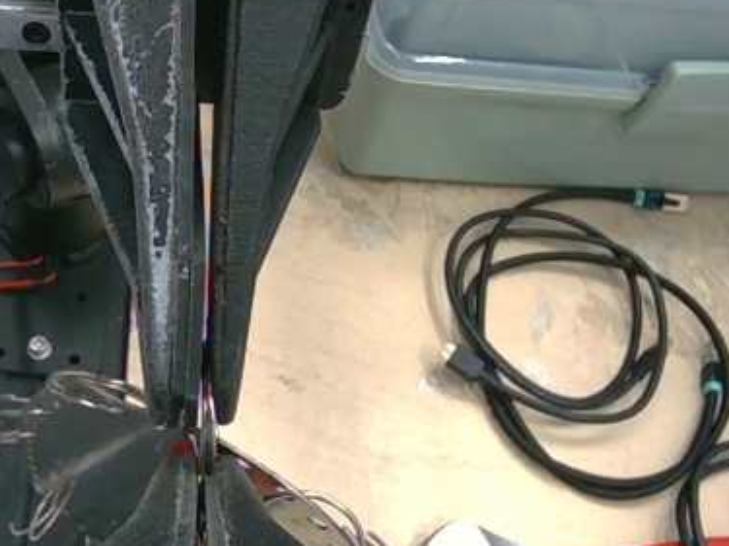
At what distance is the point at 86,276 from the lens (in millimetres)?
466

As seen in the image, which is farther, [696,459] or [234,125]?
[696,459]

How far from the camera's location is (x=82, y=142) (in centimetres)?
16.5

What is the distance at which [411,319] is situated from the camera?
1.746 feet

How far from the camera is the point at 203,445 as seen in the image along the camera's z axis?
0.132 metres

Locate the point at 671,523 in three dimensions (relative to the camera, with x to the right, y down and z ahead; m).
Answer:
(0.170, 0.142, 0.508)

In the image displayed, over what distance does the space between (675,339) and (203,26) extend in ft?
1.677

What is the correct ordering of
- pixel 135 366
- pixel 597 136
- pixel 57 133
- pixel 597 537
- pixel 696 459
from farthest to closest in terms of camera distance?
pixel 597 136 > pixel 696 459 > pixel 597 537 > pixel 135 366 > pixel 57 133

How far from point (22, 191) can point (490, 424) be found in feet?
0.964

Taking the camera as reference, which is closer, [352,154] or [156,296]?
[156,296]

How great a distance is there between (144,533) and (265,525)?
0.56 inches

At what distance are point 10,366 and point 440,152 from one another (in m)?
0.300

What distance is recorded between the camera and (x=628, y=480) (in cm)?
50.6

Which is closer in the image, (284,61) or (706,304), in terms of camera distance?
(284,61)

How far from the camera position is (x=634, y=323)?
0.579m

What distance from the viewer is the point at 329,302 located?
522mm

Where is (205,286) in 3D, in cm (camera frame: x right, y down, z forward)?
(-2.5, 0.2, 13.1)

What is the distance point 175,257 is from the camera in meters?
0.125

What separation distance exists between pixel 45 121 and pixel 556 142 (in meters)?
0.338

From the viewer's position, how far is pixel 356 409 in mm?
487

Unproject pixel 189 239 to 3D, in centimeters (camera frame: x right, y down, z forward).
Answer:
(-2.7, -0.5, 12.6)

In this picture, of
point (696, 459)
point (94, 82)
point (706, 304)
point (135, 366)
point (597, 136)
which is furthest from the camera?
point (706, 304)

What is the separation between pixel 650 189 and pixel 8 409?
465mm
